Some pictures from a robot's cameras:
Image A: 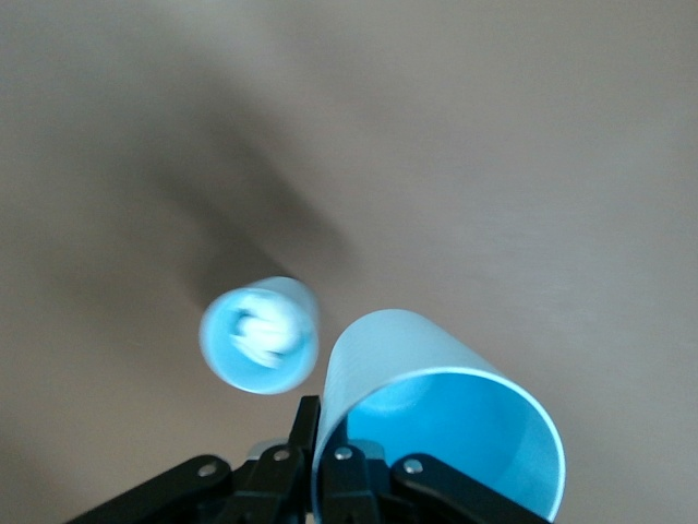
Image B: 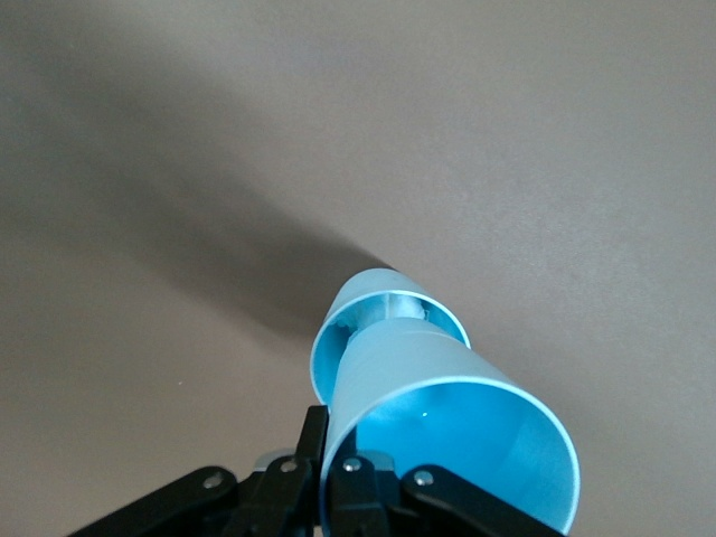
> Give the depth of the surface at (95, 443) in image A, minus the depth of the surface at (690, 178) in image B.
14.1 cm
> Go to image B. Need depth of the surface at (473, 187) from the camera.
Roughly 26.0 cm
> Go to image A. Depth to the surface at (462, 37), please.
Roughly 31.5 cm
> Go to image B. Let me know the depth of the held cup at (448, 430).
Roughly 19.0 cm
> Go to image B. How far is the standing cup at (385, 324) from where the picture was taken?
Roughly 19.1 cm
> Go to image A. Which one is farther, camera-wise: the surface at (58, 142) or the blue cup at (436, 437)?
The surface at (58, 142)
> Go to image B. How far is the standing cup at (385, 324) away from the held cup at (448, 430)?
Roughly 5.4 cm
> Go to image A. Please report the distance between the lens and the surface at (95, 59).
Roughly 33.2 cm
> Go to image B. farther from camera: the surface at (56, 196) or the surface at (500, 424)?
The surface at (56, 196)
